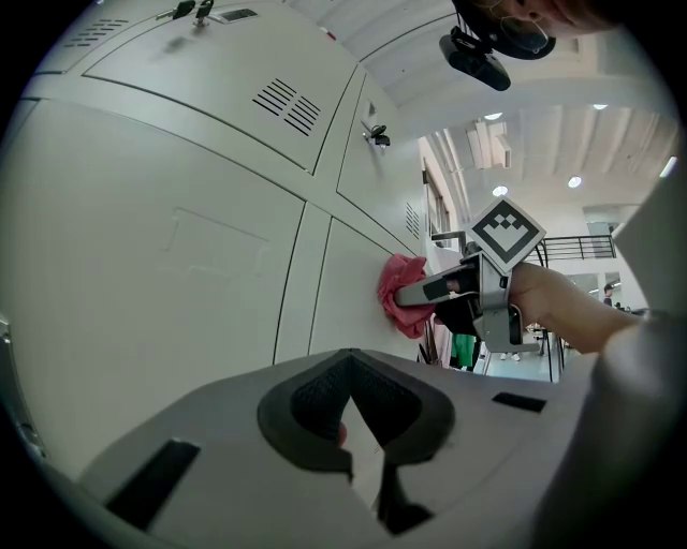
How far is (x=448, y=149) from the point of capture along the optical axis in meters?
3.214

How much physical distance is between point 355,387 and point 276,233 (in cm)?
12.4

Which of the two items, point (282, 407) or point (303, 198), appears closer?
point (282, 407)

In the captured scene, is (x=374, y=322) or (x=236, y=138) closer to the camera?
(x=236, y=138)

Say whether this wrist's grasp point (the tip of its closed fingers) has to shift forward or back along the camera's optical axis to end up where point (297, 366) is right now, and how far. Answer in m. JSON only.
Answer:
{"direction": "back", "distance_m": 0.028}

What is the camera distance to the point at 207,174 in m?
0.079

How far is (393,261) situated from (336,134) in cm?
18.8

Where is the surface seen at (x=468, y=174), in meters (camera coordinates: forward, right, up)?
(3.479, 3.451, 2.767)

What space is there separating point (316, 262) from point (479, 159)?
5.444 m

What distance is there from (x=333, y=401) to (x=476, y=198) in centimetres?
583.8

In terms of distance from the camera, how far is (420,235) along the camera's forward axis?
0.350 meters

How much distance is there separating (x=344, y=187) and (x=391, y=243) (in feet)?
0.379

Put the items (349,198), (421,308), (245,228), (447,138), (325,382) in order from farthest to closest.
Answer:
(447,138) → (421,308) → (349,198) → (245,228) → (325,382)

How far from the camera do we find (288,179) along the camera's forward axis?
0.406 feet

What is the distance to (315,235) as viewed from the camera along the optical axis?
14.4cm

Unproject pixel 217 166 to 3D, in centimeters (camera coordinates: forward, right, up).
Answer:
(8.3, -8.9, 7.4)

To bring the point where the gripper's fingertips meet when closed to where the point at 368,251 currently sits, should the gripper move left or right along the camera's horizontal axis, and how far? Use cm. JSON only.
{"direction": "right", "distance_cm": 2.1}

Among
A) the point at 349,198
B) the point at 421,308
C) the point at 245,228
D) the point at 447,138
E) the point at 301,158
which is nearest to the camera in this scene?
the point at 245,228

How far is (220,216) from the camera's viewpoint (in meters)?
0.088

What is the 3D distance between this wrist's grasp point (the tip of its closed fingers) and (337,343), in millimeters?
56

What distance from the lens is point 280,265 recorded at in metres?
0.120

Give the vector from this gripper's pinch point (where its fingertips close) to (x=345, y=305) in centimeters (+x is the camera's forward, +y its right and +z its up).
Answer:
(5.9, -0.8, 1.9)

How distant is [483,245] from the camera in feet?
0.434

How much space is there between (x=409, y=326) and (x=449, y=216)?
19.022ft

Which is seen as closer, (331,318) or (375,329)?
(331,318)

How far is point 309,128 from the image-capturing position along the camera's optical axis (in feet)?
0.454

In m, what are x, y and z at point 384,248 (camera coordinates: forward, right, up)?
(0.230, 0.057, 0.036)
